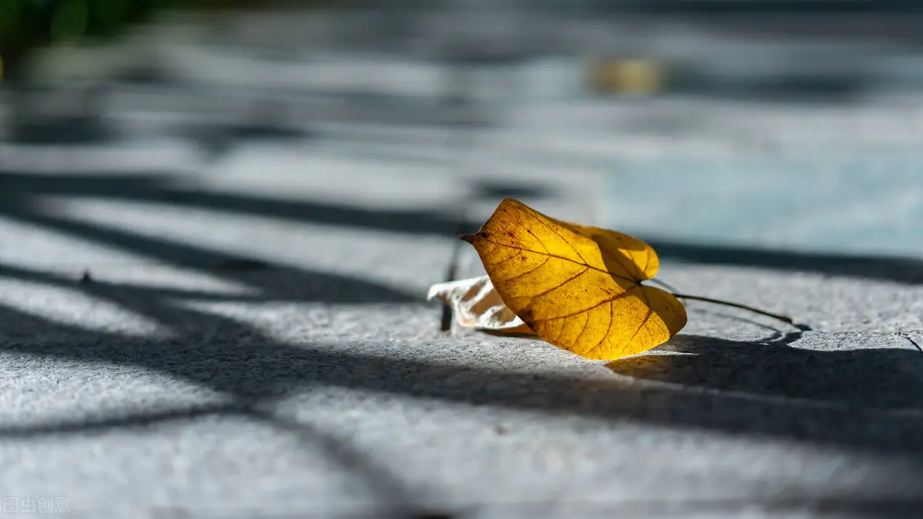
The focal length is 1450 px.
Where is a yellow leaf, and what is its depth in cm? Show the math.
Pixel: (577, 284)
Edge pixels: (462, 235), (673, 335)
Apparent span = sqrt((673 - 462)^2 + (335 - 235)^2) = 233 px
Physical span: about 6.0 cm
Distance = focal length * physical span / apparent span = 1450 * 6.0 / 233 = 37.3 cm
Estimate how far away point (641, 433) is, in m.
0.338
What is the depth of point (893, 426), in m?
0.339
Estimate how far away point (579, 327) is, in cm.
36.8
